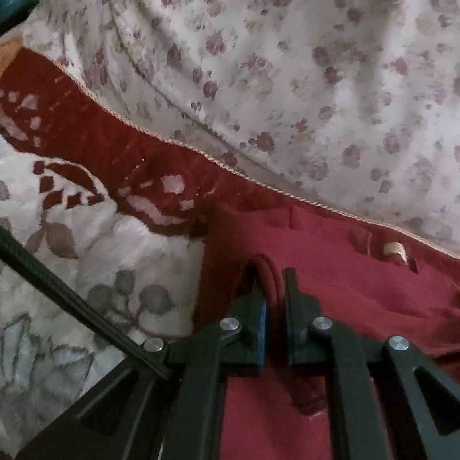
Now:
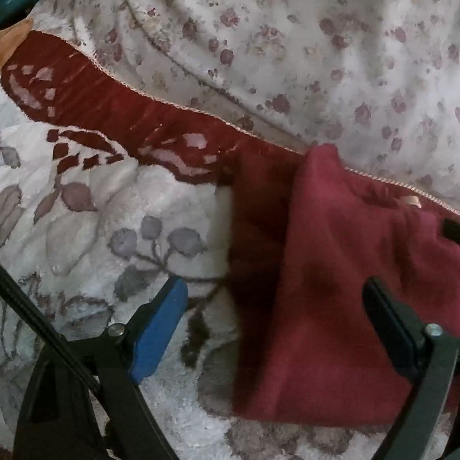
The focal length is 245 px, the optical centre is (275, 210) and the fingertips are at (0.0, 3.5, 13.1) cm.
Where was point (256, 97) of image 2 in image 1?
[239, 135]
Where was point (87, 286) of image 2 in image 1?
[71, 334]
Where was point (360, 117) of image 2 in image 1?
[348, 158]
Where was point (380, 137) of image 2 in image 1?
[368, 179]
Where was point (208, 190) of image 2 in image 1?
[180, 243]
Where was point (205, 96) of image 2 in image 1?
[188, 129]
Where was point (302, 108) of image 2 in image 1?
[287, 148]
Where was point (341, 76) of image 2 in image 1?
[331, 114]
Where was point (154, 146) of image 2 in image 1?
[133, 187]
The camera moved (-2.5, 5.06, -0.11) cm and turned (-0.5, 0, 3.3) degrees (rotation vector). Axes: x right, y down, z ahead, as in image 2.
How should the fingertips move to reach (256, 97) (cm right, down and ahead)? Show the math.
In image 1: (239, 135)
Lens distortion: too large to triangulate
Depth ≈ 28.9 cm
Right of the camera ≈ -2.5 cm
Down from the camera ≈ -14.4 cm
From the fingertips = (right, down, depth) - fingertips = (-2.5, -14.4, 28.9) - (0.0, 3.5, 13.1) = (-2.5, -17.9, 15.8) cm
If I closed now, would that point be between the fingertips? no
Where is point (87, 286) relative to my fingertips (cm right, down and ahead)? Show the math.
In image 1: (71, 334)
Lens distortion: too large to triangulate
Depth ≈ 11.6 cm
Right of the camera ≈ -11.9 cm
Down from the camera ≈ 4.8 cm
From the fingertips = (right, down, depth) - fingertips = (-11.9, 4.8, 11.6) - (0.0, 3.5, 13.1) = (-11.9, 1.3, -1.5) cm
If I closed now, would that point be between the fingertips? no
